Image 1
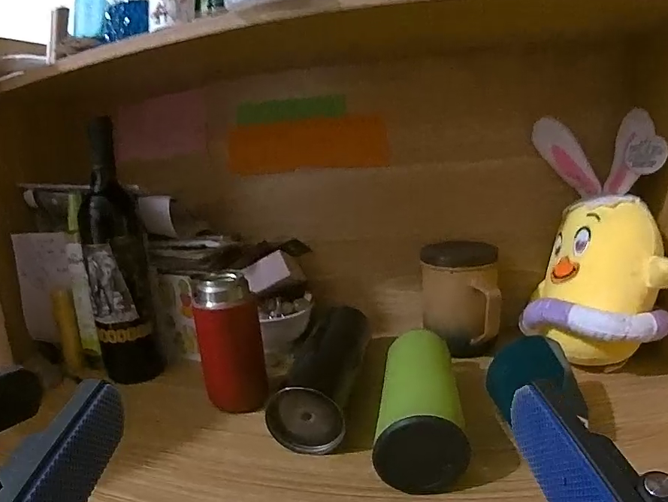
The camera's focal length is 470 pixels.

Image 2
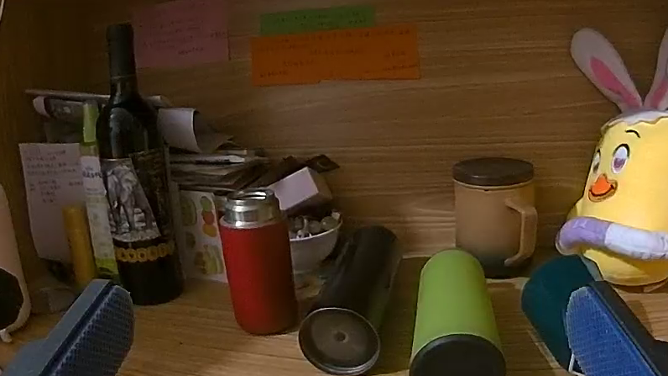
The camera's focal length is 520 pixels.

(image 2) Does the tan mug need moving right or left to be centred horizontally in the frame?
left

